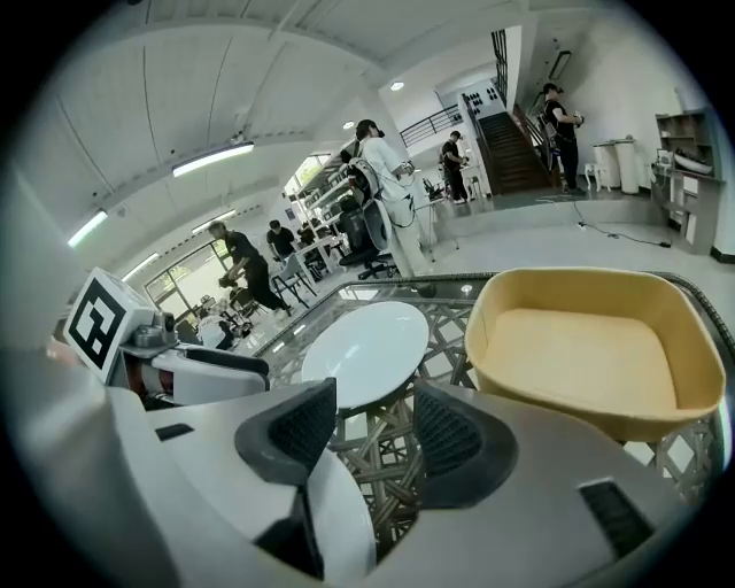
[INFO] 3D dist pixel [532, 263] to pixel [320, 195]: 3.3 metres
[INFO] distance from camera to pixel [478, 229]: 2.1 metres
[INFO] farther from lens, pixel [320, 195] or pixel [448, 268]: pixel [320, 195]
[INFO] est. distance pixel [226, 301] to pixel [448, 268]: 3.7 metres
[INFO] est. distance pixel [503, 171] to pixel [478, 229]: 2.7 metres
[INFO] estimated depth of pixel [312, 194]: 3.0 metres
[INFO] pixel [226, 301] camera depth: 2.8 metres
